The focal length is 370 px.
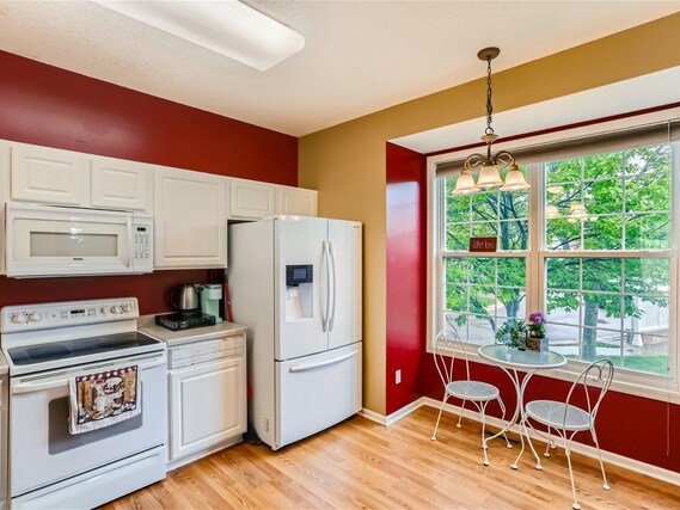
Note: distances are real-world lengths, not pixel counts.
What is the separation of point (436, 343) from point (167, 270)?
245cm

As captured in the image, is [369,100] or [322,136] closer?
[369,100]

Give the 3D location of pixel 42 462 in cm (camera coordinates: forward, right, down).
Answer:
(197, -156, 109)

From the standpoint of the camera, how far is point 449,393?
2.88 metres

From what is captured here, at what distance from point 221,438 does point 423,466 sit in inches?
56.6

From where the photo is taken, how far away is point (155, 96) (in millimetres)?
2949

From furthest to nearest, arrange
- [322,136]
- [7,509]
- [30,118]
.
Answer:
[322,136] → [30,118] → [7,509]

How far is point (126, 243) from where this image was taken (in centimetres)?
247

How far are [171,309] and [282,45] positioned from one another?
2.16m

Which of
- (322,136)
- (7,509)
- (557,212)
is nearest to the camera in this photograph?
(7,509)

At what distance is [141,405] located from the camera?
2.29 meters

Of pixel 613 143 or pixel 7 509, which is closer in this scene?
pixel 7 509

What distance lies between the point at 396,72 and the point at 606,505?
2961mm

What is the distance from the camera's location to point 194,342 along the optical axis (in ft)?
8.45

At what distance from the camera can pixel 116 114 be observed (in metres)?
2.76

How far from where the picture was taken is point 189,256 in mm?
2845

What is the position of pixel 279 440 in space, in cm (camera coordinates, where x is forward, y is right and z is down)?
(271, -44, 134)

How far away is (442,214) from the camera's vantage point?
3.58 meters

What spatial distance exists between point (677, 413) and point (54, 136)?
441cm

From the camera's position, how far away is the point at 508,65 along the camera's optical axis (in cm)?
244

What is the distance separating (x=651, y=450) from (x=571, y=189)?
1.83 metres

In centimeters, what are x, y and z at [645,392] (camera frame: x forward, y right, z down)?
(244, 201, 90)

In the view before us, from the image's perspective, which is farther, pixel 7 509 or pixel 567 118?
pixel 567 118
